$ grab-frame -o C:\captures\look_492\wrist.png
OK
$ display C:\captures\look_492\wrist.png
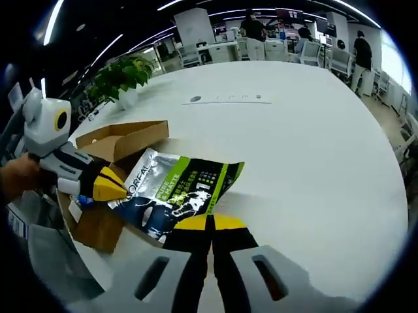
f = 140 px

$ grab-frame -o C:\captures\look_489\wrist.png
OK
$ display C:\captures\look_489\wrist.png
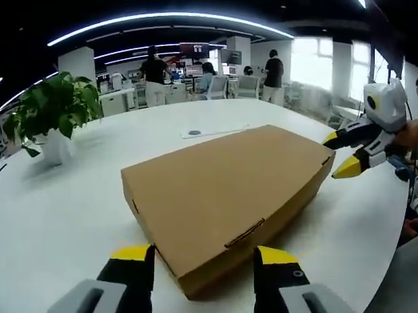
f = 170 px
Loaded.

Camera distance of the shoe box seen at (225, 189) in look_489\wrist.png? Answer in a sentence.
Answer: The shoe box seen at (225, 189) in look_489\wrist.png appears at a camera distance of 14.9 cm.
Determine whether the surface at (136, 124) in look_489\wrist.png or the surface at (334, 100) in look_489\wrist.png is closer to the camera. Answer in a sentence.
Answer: Of the surface at (136, 124) in look_489\wrist.png and the surface at (334, 100) in look_489\wrist.png, the shallower in depth is the surface at (136, 124) in look_489\wrist.png.
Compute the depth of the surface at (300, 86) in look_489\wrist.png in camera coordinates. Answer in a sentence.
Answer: The surface at (300, 86) in look_489\wrist.png lies at roughly 387.3 cm from the camera.
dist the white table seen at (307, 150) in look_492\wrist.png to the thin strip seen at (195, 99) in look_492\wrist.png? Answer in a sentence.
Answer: The straight-line distance between the white table seen at (307, 150) in look_492\wrist.png and the thin strip seen at (195, 99) in look_492\wrist.png is 37.9 cm.
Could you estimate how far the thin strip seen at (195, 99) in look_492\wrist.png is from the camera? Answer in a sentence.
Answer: The thin strip seen at (195, 99) in look_492\wrist.png sits 45.0 cm from the camera.
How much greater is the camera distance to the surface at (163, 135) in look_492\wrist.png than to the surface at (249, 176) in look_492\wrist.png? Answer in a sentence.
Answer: The additional distance from the camera to the surface at (163, 135) in look_492\wrist.png, beyond the surface at (249, 176) in look_492\wrist.png, is 8.1 cm.
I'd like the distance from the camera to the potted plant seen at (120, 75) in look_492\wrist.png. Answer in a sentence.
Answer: The depth of the potted plant seen at (120, 75) in look_492\wrist.png is 48.1 cm.
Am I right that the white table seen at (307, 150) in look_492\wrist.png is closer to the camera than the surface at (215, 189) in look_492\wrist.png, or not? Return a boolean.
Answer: False
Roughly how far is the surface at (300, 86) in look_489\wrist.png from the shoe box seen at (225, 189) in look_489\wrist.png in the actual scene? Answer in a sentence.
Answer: The shoe box seen at (225, 189) in look_489\wrist.png lies at a distance from the surface at (300, 86) in look_489\wrist.png of about 491.3 cm.
